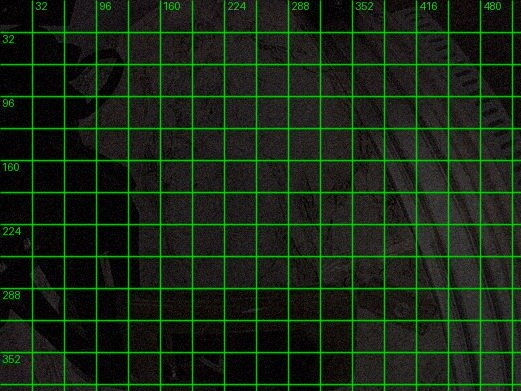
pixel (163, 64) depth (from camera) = 319 mm
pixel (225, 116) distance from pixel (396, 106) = 159 mm
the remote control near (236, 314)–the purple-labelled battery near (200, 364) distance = 28 mm
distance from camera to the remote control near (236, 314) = 91 mm
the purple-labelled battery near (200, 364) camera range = 92 mm
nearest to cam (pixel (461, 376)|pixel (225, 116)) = pixel (461, 376)
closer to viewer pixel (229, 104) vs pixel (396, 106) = pixel (396, 106)
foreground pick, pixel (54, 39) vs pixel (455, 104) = pixel (54, 39)
